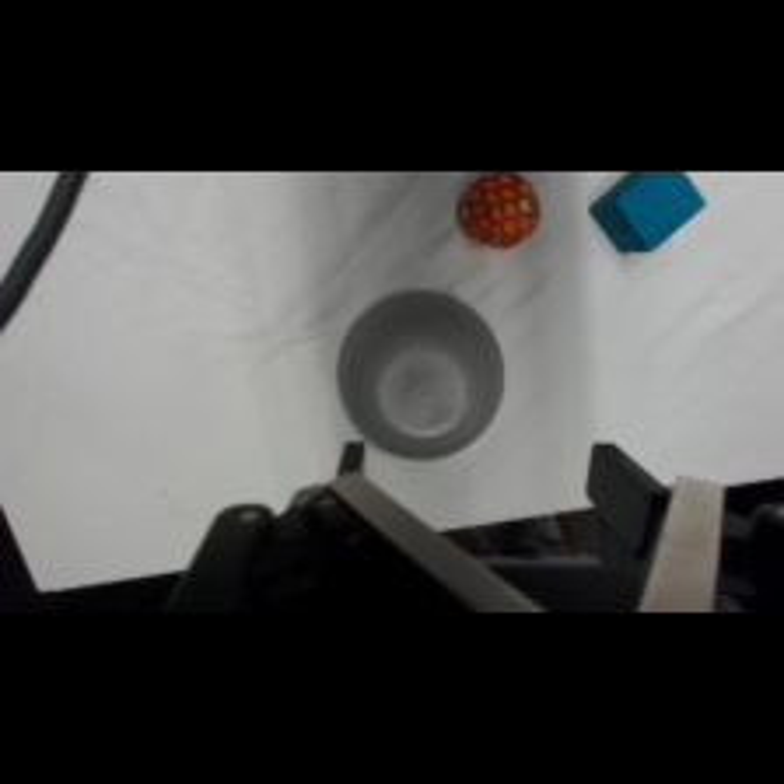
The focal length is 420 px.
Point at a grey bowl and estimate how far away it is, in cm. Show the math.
Position in the image: (421, 376)
Edge pixels: (421, 295), (421, 460)
Size in the image = 460 − 295 = 165 px
True size ≈ 16.6 cm
Distance from the camera = focal length × true size / size in the image = 420 × 16.6 / 165 = 42.3 cm
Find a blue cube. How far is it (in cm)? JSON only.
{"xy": [642, 211], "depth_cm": 35.7}
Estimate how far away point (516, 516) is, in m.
0.494
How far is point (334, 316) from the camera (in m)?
0.433
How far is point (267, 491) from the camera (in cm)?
48.3
